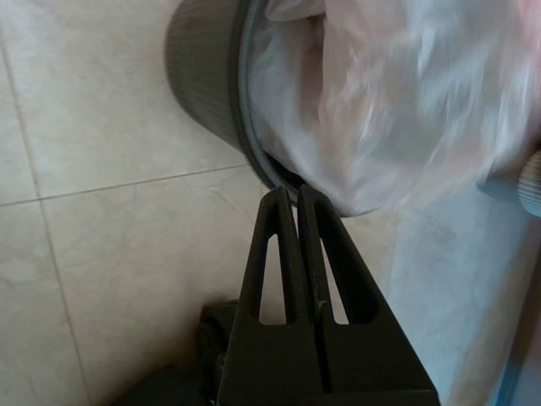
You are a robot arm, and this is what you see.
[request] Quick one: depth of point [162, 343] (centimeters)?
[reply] 64.7
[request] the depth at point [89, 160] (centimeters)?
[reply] 51.5
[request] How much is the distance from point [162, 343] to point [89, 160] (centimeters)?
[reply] 31.3
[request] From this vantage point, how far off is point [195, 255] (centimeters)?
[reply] 62.9
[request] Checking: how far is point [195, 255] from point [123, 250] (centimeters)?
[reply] 10.8
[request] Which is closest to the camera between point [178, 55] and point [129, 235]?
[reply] point [178, 55]
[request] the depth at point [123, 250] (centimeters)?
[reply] 57.1
